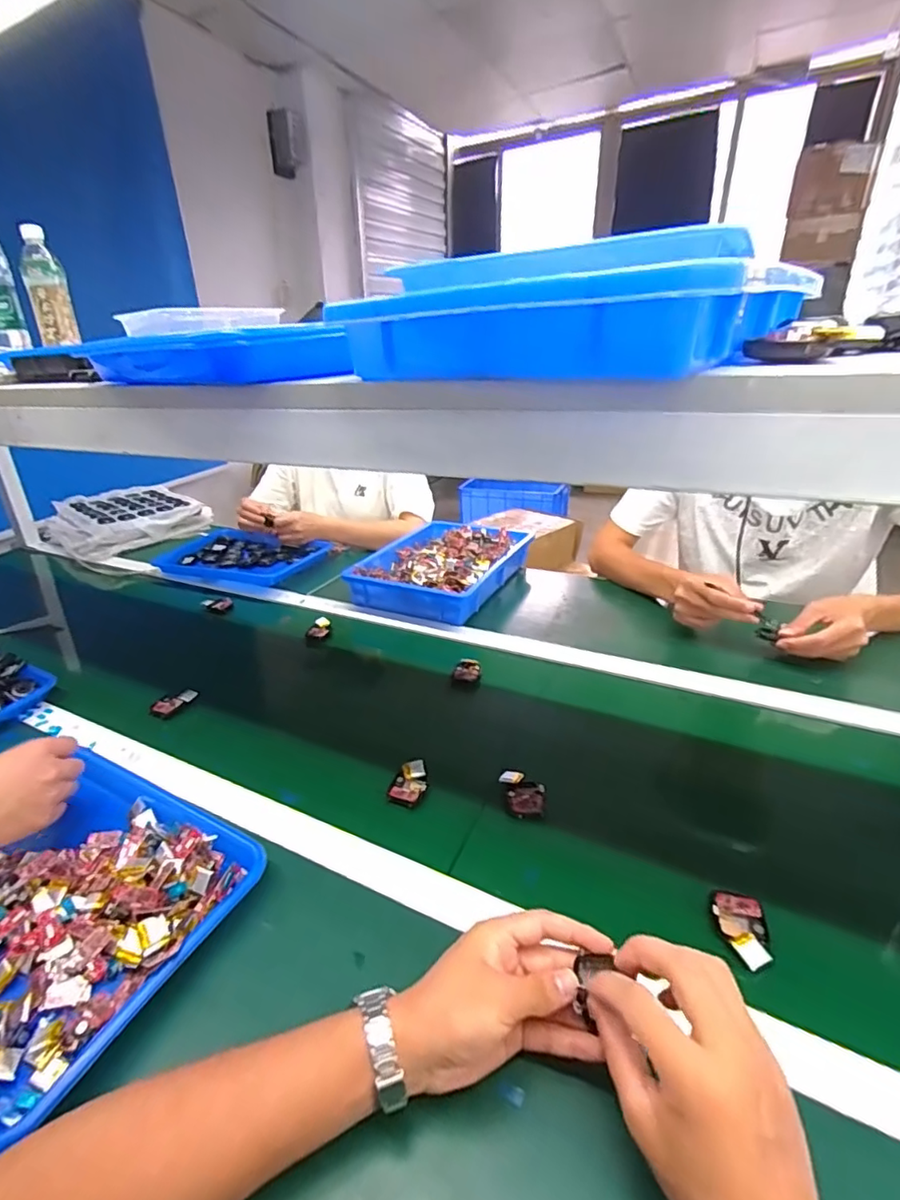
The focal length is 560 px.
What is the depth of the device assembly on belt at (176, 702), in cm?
76.6
